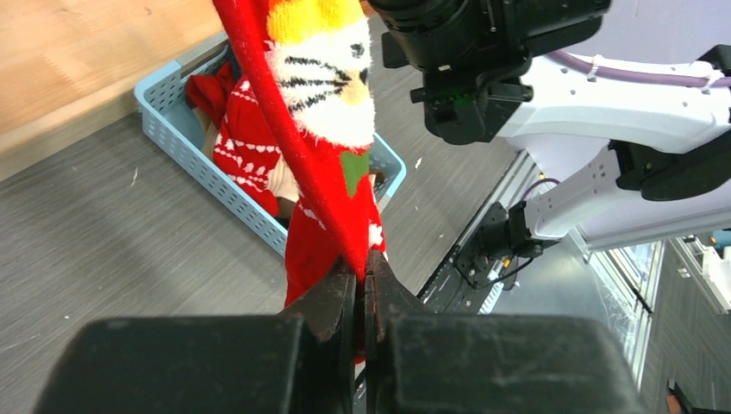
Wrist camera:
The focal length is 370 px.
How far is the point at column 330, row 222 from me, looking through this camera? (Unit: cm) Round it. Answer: 11
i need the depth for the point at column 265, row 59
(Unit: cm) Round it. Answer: 9
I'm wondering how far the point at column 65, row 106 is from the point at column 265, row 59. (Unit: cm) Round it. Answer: 40
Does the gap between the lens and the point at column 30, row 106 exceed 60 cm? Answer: nope
